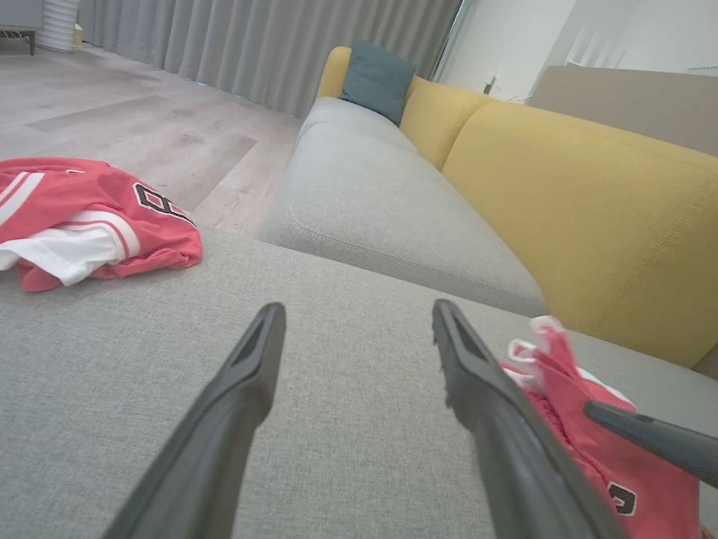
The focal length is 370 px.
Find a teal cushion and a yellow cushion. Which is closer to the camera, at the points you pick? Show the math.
Teal cushion: at (378, 72), depth ~ 251.9 cm
Yellow cushion: at (650, 232), depth ~ 62.1 cm
Comparison: 62.1 < 251.9
Closer to the camera: yellow cushion
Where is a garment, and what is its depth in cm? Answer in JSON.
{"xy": [56, 217], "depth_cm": 29.3}
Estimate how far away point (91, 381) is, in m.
0.213
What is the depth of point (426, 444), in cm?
25.1
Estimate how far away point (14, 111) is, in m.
1.410
